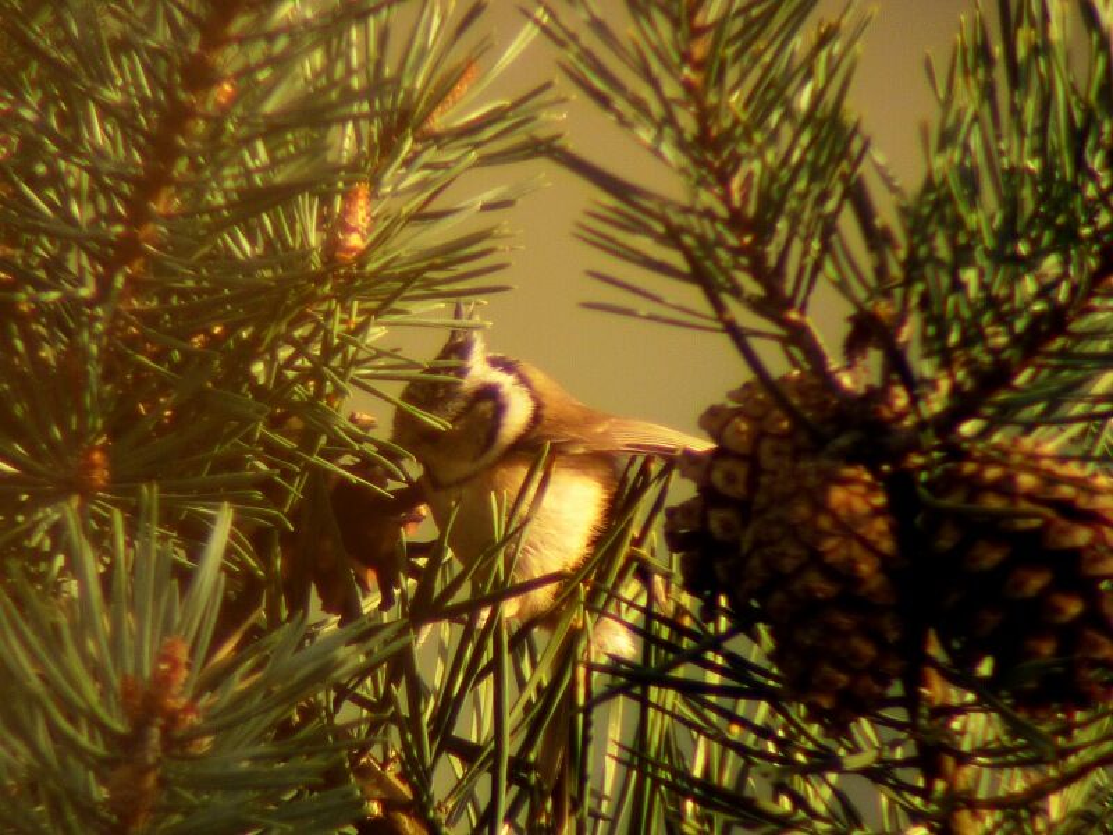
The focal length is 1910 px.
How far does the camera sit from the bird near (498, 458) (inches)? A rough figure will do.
16 inches

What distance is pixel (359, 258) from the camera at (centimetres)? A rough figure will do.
24 centimetres

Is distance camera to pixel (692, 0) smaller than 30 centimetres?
yep

